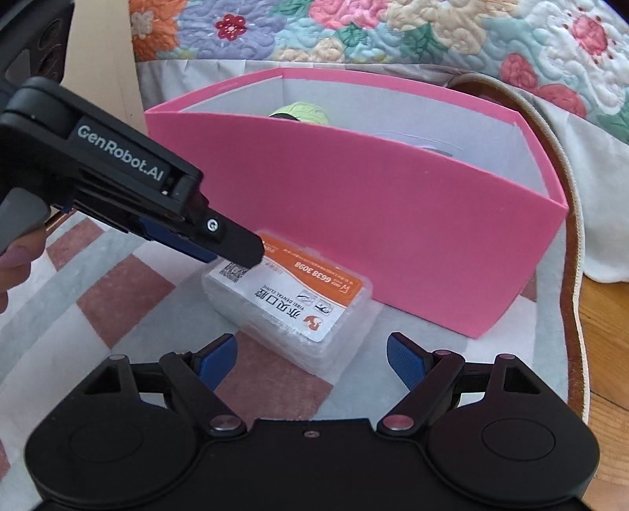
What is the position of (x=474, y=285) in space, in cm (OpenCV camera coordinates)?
(8.8, 0.7, 14.2)

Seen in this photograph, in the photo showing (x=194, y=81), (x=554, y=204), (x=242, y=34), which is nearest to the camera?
(x=554, y=204)

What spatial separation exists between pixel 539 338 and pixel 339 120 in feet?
1.01

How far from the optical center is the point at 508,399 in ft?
0.19

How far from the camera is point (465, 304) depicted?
0.504 ft

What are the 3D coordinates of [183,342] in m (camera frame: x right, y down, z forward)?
(-0.081, 0.044, 0.169)

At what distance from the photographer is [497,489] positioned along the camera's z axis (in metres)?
0.03

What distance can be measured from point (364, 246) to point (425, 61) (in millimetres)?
281

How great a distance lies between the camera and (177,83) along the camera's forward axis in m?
0.36

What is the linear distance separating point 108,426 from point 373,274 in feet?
0.51

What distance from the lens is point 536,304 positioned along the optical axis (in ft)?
0.62

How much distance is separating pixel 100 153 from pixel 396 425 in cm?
10.8

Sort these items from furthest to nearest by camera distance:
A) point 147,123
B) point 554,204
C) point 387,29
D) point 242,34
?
point 242,34 > point 387,29 > point 147,123 > point 554,204

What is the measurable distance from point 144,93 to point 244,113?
0.893 feet

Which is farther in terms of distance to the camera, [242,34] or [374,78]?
[242,34]

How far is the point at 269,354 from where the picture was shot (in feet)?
0.55

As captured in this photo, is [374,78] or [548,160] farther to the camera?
[374,78]

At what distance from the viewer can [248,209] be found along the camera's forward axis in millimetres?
195

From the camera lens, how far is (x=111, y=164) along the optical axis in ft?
0.23

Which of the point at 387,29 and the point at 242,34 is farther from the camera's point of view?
the point at 242,34

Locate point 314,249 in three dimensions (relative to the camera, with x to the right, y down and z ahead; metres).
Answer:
(0.002, -0.015, 0.185)

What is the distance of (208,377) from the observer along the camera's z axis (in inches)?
3.84

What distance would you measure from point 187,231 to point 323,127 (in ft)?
0.25
